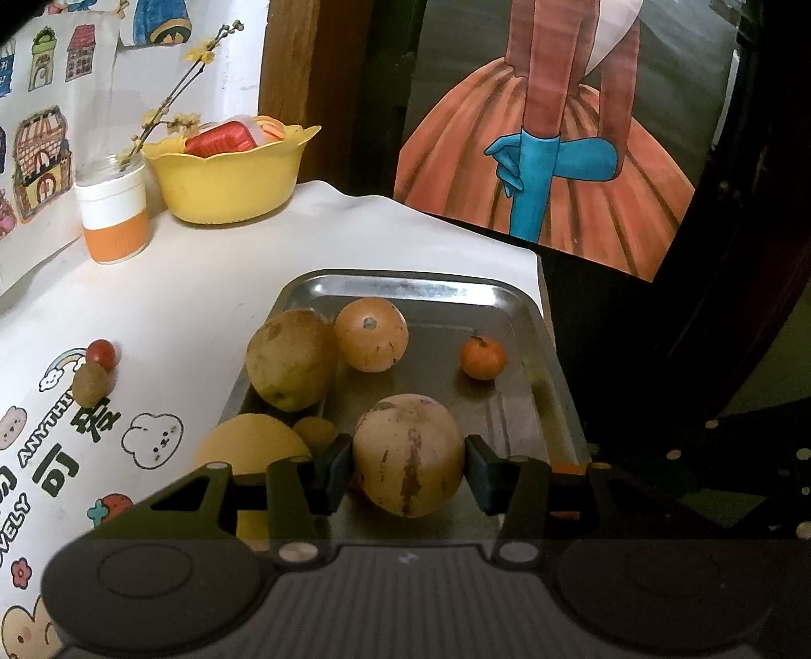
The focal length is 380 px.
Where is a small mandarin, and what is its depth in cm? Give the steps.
Pixel: (483, 358)
Edges: (462, 349), (503, 369)
Apparent size = √((503 - 462)² + (369 - 349)²) = 46 px
Physical size ≈ 3.0 cm
Distance from the camera = focal length · physical size / apparent size = 380 · 3.0 / 46 = 24.8 cm
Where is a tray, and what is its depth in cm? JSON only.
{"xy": [527, 304], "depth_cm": 29.2}
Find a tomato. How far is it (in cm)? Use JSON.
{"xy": [102, 353], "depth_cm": 19.0}
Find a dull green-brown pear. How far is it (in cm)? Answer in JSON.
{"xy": [290, 359], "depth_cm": 18.4}
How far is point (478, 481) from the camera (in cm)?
12.5
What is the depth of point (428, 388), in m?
0.236
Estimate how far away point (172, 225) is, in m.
0.366
